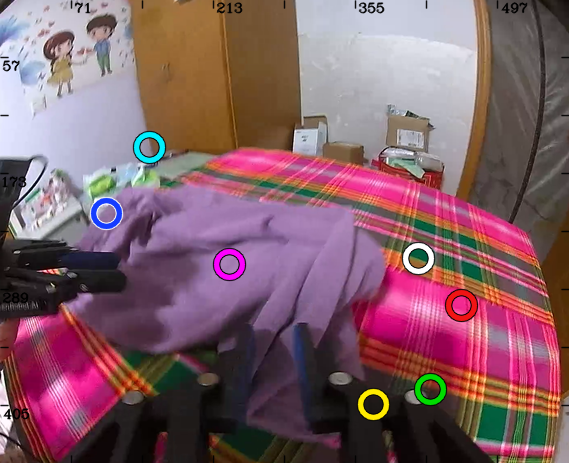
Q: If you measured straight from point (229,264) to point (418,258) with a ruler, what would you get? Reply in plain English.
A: I'd say 0.234 m.
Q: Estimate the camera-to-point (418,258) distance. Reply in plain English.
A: Roughly 0.290 m from the viewpoint.
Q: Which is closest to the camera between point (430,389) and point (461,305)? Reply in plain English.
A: That's point (430,389).
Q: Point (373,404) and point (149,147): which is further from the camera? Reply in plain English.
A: That would be point (149,147).
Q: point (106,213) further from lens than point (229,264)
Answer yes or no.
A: yes
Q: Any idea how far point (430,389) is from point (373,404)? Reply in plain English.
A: About 0.158 m apart.
